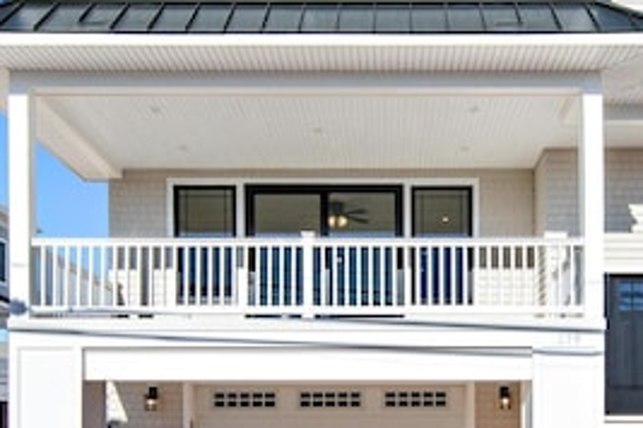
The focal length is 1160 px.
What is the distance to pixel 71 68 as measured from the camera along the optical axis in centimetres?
1228

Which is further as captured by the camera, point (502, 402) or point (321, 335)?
point (502, 402)

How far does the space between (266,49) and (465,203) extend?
4820 millimetres

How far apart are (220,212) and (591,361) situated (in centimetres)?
591

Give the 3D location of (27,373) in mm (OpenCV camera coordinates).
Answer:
(-2963, 1606, 12162)

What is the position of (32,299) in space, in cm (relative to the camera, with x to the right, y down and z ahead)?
(-305, 89, 1264)

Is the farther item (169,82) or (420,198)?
(420,198)

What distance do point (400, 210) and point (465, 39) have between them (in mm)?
4348

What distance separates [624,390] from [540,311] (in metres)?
3.37

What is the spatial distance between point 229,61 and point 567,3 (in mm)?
3716

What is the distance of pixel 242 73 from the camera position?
40.3 feet

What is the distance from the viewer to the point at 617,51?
38.3 feet

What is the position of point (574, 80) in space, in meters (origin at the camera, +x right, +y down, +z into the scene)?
(2.67, -1.41, 12.11)

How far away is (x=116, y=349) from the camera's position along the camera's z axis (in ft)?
40.2

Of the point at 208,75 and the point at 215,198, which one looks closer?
the point at 208,75

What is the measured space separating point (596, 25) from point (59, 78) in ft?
18.5

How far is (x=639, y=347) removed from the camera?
48.3 ft

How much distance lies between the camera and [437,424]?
48.5 feet

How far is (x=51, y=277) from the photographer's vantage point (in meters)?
12.8

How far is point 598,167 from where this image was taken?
12166 mm

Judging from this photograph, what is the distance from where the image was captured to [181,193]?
15801 millimetres
